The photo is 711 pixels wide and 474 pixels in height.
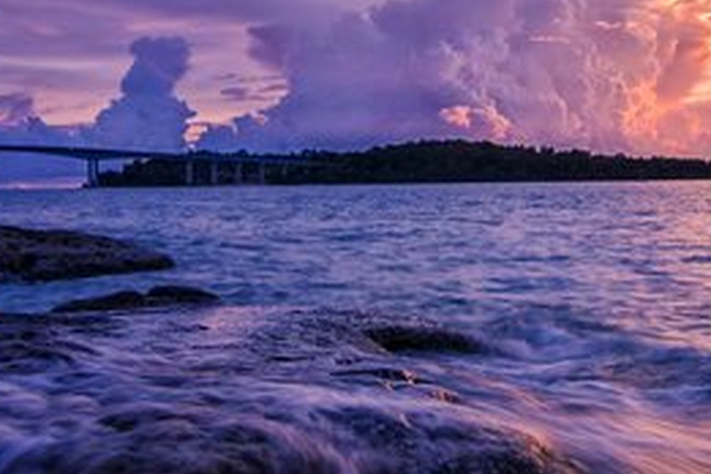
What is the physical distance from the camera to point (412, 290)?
19809 mm

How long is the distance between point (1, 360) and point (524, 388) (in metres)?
4.94

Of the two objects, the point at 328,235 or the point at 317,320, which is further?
the point at 328,235

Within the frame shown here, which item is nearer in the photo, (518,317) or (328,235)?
(518,317)

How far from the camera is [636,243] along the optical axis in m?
32.9

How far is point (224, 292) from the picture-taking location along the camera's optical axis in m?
19.5

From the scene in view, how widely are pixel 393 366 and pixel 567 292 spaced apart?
980 cm

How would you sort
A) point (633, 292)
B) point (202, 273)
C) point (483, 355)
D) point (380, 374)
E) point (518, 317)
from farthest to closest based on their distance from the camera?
point (202, 273) → point (633, 292) → point (518, 317) → point (483, 355) → point (380, 374)

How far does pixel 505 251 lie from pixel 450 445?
23.2 m

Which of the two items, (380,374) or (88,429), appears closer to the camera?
(88,429)

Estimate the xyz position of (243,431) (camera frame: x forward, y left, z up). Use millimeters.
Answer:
(6767, 713, -1245)

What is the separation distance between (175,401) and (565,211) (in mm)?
60827

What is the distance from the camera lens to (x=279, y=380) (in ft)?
29.0

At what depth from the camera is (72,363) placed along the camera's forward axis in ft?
31.2

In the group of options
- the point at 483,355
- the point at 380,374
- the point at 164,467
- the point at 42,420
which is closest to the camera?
the point at 164,467

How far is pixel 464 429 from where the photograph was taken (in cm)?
728

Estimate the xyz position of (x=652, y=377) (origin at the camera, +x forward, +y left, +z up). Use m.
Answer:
(11.25, -3.22, -1.51)

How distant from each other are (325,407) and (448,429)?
94 cm

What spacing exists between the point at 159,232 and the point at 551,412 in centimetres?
3528

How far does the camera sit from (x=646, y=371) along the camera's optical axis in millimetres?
11549

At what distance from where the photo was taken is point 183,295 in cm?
1533

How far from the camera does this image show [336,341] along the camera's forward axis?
1123 centimetres

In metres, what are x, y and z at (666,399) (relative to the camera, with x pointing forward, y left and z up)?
(10.13, -3.03, -1.57)
